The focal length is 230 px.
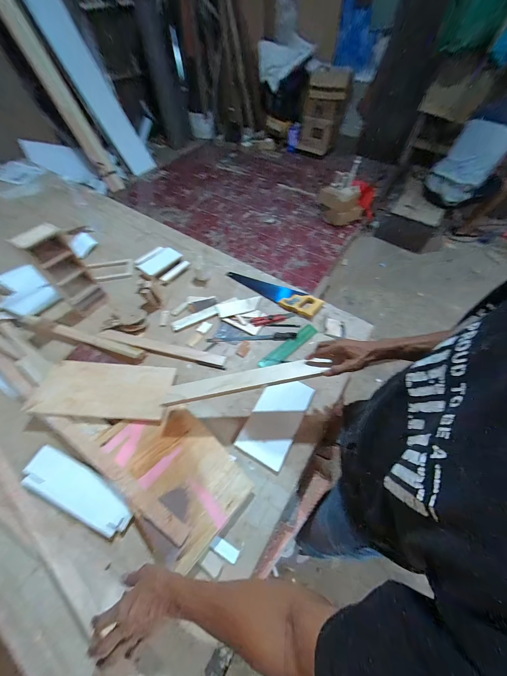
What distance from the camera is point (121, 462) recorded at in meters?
0.558

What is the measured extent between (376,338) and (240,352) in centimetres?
133.4

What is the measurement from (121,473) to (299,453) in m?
0.437

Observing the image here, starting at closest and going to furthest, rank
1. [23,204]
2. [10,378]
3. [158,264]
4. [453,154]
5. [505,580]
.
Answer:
[505,580] → [10,378] → [158,264] → [23,204] → [453,154]

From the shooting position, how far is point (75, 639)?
438 millimetres

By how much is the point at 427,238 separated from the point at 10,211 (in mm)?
3031

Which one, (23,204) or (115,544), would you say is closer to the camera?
(115,544)

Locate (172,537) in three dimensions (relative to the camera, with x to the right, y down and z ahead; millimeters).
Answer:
(-170, 420, 488)

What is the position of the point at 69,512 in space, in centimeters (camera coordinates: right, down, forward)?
(-42.0, 39.8, 52.9)

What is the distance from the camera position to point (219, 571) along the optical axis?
0.484 meters

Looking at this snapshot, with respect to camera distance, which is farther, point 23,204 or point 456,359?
point 23,204

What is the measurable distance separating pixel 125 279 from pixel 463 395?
1105 mm

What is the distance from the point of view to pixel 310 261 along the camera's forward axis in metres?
1.900

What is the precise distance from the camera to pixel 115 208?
124.3 cm

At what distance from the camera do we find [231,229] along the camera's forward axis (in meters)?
2.147

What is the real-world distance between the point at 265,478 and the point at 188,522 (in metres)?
0.194

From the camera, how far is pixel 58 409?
2.020 feet

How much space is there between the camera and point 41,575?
1.592 feet

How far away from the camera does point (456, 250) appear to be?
2090 mm

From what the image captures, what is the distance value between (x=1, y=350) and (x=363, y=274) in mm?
2174

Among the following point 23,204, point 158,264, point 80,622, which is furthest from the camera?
point 23,204

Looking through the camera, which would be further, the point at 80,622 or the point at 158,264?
the point at 158,264

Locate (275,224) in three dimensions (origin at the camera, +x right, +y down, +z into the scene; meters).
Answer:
(0.201, -1.059, 2.148)
